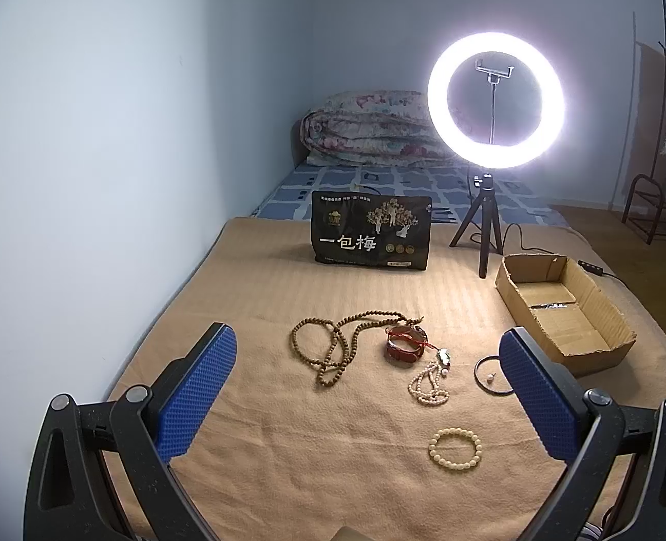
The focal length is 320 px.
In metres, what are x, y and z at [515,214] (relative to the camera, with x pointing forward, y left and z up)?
(0.849, -0.560, 0.163)

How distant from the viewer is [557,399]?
2.60 inches

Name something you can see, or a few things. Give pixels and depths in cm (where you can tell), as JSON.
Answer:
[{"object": "cream bead bracelet", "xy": [455, 448]}, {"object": "tripod", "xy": [487, 209], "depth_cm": 56.5}, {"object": "thin black ring bangle", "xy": [490, 375]}, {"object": "tan blanket", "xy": [271, 284], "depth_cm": 59.3}, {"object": "black snack bag", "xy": [372, 232], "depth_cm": 60.7}, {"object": "long brown bead necklace", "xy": [335, 342]}]

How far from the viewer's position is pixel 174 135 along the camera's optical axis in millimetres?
516

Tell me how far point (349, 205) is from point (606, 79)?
6.806ft

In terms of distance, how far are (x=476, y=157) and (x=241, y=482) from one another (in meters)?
0.630

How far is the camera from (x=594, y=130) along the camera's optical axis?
4.507ft

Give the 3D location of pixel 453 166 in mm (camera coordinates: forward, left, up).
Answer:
(1307, -543, 471)

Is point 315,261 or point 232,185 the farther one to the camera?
point 232,185

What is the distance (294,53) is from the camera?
1.111m

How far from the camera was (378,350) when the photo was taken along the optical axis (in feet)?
1.468

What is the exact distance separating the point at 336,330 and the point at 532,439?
0.322 m

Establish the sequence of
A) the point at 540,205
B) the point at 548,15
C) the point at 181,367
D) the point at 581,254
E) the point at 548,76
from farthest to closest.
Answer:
the point at 548,15
the point at 540,205
the point at 581,254
the point at 548,76
the point at 181,367

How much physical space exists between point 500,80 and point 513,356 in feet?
1.797

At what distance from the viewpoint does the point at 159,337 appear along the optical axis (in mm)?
464

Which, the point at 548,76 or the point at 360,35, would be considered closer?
the point at 548,76

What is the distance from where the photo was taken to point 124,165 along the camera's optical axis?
40.1 cm

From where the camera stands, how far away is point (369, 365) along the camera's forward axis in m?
0.425
